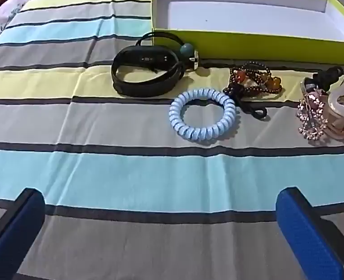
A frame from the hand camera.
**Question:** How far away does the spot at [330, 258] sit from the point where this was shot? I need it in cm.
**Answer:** The depth is 7 cm.

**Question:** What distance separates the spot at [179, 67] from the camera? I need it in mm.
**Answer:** 238 mm.

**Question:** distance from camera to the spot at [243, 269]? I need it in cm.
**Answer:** 15 cm.

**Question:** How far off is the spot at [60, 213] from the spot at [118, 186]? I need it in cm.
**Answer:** That's roughly 4 cm.

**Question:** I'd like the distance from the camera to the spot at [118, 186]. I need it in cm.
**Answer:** Looks like 18 cm.

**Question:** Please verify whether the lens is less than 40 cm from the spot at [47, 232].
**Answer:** yes

